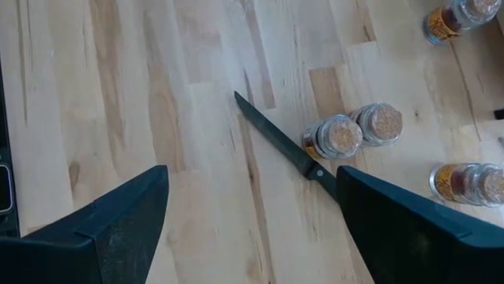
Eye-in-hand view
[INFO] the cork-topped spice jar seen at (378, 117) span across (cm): 3.7
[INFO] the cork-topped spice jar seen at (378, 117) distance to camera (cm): 25.7
